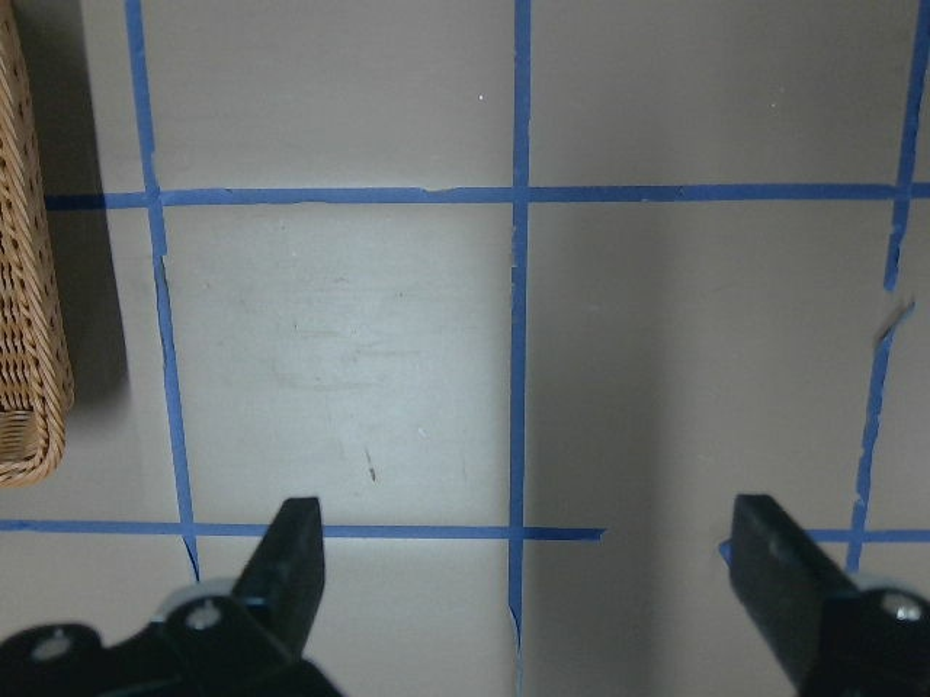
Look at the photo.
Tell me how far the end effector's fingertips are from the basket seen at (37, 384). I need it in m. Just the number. 0.372
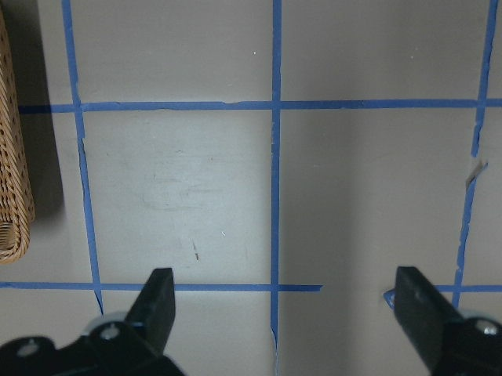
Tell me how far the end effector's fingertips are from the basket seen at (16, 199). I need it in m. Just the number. 0.368
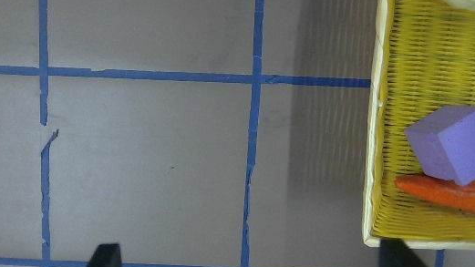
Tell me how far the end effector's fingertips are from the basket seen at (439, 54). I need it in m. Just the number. 0.405
